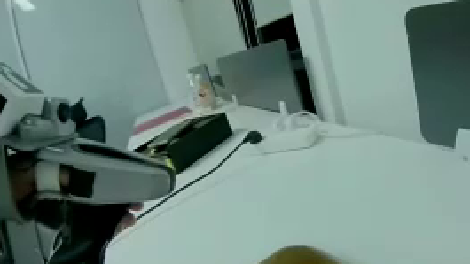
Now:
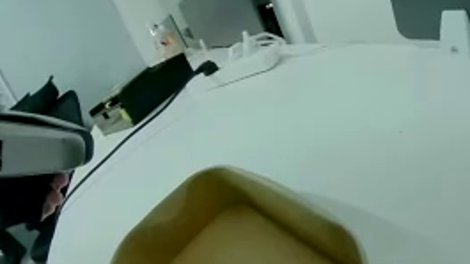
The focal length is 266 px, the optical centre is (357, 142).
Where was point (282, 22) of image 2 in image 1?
[316, 94]
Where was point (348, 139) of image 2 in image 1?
[385, 228]
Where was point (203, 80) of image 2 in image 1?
[248, 147]
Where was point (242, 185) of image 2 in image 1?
[318, 261]
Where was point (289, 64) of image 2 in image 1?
[326, 145]
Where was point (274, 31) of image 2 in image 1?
[309, 104]
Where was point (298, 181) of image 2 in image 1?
[350, 258]
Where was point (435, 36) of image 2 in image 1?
[451, 145]
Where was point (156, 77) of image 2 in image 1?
[202, 132]
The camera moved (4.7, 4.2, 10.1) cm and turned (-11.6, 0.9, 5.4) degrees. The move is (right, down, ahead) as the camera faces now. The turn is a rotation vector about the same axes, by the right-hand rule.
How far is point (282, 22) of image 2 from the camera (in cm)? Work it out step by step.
Same point in image 1: (316, 94)
Lens distortion: too large to triangulate
Estimated depth ≈ 69.5 cm
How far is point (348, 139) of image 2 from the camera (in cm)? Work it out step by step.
Same point in image 1: (385, 228)
Lens distortion: small
Without the rotation = (385, 228) rotated by (11.6, -0.9, -5.4) degrees = (385, 169)
Parallax in x = 385 - 348 = 37 px
Pixels from centre = 385 - 357 = 28 px
Depth = (focal length × move right - pixels from centre × move ahead) / parallax = (266 × 4.7 - 28 × 10.1) / 37 = (1250.2 - 282.8) / 37 = 967.4 / 37 = 26.1 cm
